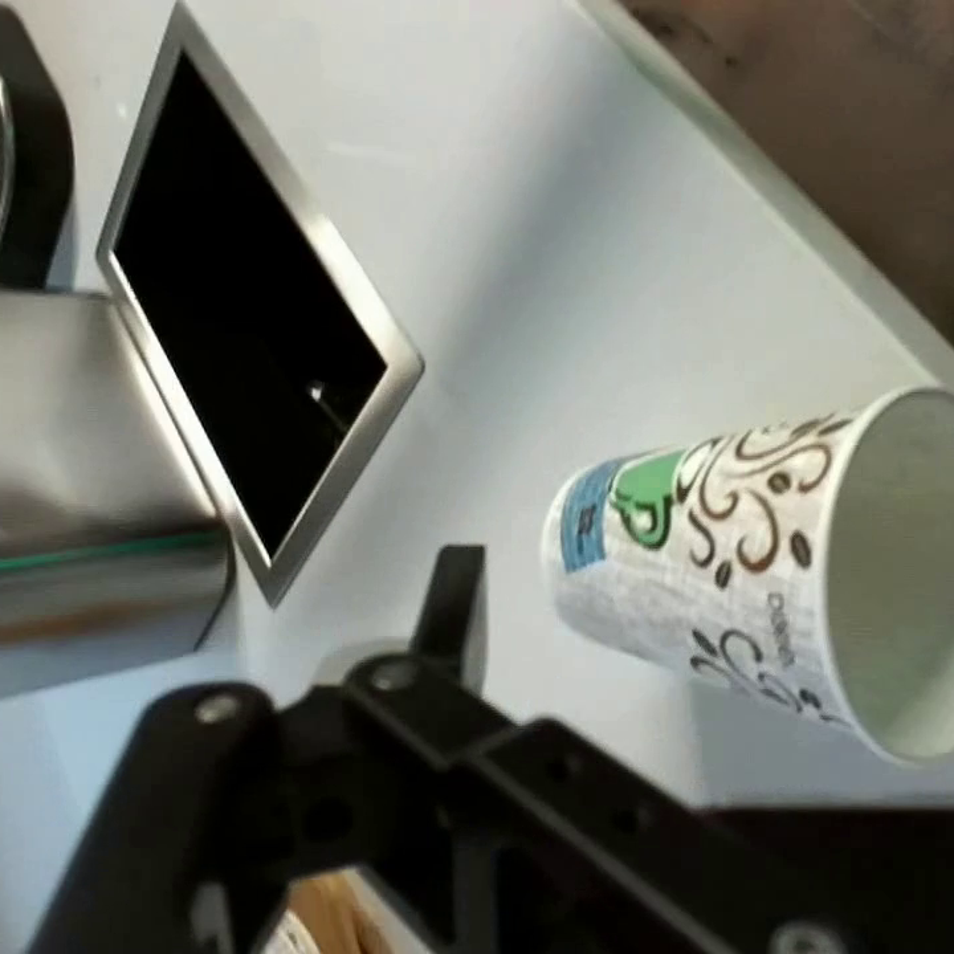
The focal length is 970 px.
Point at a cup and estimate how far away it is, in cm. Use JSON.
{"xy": [786, 558], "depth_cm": 20.7}
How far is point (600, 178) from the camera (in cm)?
34.0
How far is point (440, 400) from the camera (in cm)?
41.2
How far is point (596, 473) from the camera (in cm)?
28.5
